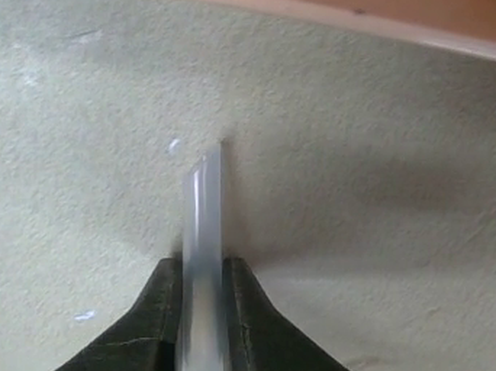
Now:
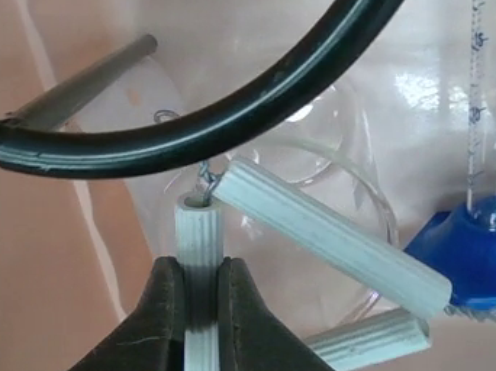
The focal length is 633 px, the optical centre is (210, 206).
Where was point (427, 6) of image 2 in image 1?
out of view
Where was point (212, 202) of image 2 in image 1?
moved
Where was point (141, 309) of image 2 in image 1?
on the gripper
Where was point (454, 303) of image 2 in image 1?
out of view
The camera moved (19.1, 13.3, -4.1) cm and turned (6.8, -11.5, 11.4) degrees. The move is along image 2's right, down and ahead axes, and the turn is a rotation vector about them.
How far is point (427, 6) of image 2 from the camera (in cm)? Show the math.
Same point in image 1: out of view, so can't triangulate
Depth ≈ 18.0 cm
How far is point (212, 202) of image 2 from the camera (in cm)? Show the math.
Same point in image 1: it moved, so can't triangulate
Depth ≈ 12.8 cm
